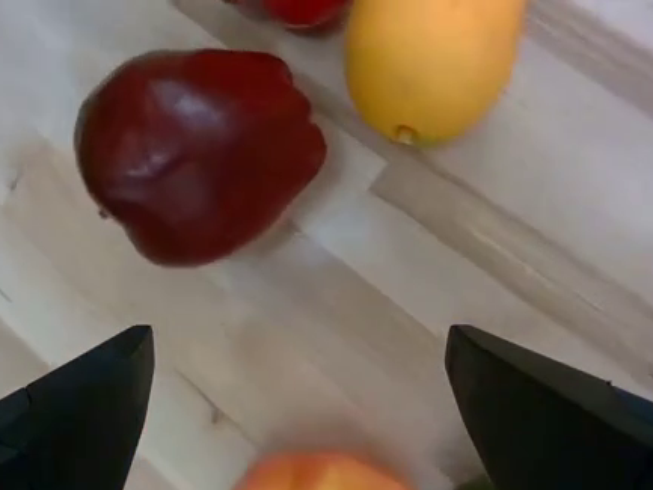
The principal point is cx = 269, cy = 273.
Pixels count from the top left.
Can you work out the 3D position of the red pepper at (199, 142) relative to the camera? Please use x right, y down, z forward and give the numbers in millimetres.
(-21, -40, 156)

